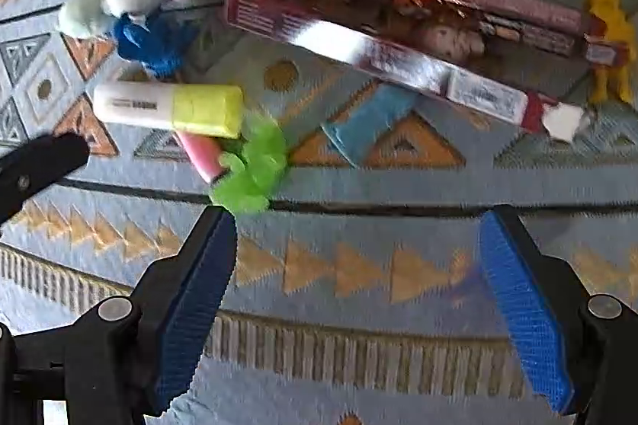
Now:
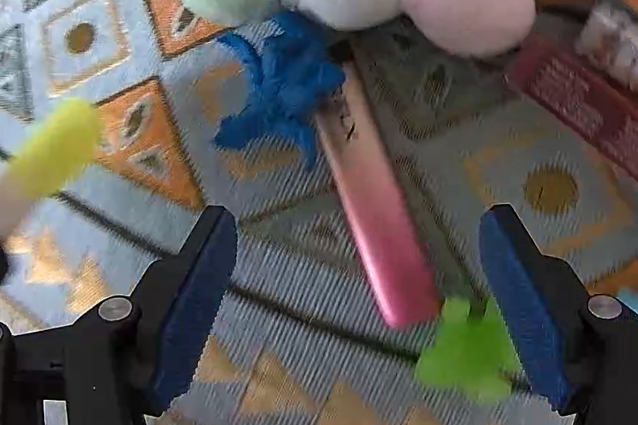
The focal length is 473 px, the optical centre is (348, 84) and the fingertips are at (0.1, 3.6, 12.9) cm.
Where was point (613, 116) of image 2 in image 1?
[277, 16]
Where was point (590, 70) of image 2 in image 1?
out of view
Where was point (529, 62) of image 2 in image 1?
[230, 6]
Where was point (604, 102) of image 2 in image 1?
[270, 10]
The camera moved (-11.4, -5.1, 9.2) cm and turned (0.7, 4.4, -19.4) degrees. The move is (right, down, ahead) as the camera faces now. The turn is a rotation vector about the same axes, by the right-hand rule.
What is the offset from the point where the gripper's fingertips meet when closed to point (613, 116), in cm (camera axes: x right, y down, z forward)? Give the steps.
Same point in image 1: (277, 16)
Lens distortion: too large to triangulate
Estimated depth ≈ 12.3 cm
Right of the camera ≈ 7.8 cm
Down from the camera ≈ 0.9 cm
From the fingertips = (right, down, depth) - fingertips = (7.8, 0.9, 12.3) - (0.1, 3.6, 12.9) = (7.7, -2.7, -0.6) cm
Is that point where the fingertips would close? no
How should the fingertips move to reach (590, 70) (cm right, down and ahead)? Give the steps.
Same point in image 1: out of view, so can't triangulate
Estimated depth ≈ 12.6 cm
Right of the camera ≈ 7.1 cm
Down from the camera ≈ -0.4 cm
From the fingertips = (right, down, depth) - fingertips = (7.1, -0.4, 12.6) - (0.1, 3.6, 12.9) = (7.0, -4.0, -0.3) cm
Is that point where the fingertips would close? no
